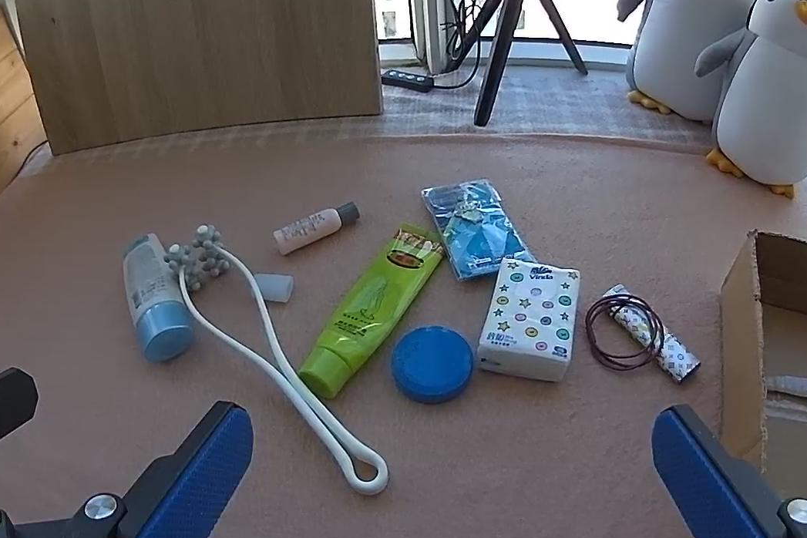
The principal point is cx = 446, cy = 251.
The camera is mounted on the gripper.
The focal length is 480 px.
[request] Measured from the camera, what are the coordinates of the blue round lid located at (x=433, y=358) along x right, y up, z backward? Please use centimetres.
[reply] -1.1, -5.4, -28.7
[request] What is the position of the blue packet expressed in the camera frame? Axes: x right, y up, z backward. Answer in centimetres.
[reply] 2.0, 3.1, -36.6
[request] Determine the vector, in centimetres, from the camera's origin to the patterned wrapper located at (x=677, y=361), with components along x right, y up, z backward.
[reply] 14.5, -5.9, -27.8
